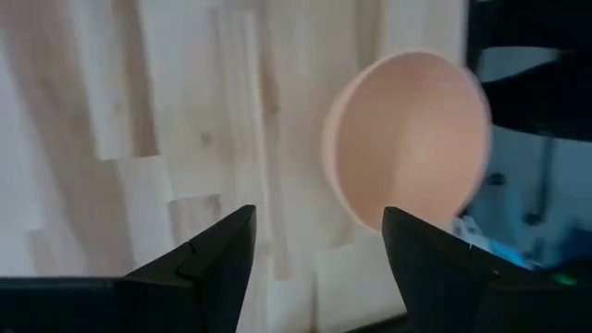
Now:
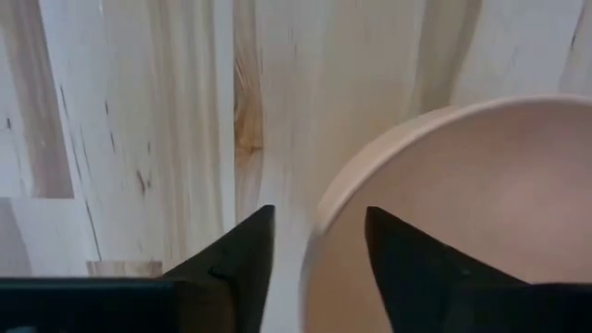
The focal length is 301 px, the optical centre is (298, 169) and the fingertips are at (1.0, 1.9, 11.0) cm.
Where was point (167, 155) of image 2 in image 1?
[221, 120]
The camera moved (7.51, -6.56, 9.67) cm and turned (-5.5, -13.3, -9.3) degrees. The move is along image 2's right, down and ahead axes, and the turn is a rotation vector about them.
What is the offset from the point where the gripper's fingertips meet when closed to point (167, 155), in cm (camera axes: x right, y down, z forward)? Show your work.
Same point in image 1: (221, 120)
Lens distortion: small
With the camera's turn undone = (221, 120) rotated by (5.5, 13.3, 9.3) degrees = (302, 85)
Disparity in x = 302 - 167 = 135 px
Pixels from centre = 302 - 298 = 4 px
Depth = (focal length · move right - pixels from centre · move ahead) / disparity = (301 · 7.51 - 4 · 9.67) / 135 = (2260.51 - 38.68) / 135 = 2221.83 / 135 = 16.5 cm
Right of the camera = (x - centre x) · depth / focal length = (167 - 298) · 16.5 / 301 = -7.2 cm
Down from the camera = (y - centre y) · depth / focal length = (155 - 169) · 16.5 / 301 = -0.8 cm
Offset = (right, down, depth) - fingertips = (-7.2, -0.8, 16.5) - (1.0, 1.9, 11.0) = (-8.2, -2.7, 5.5) cm
Between the fingers? no
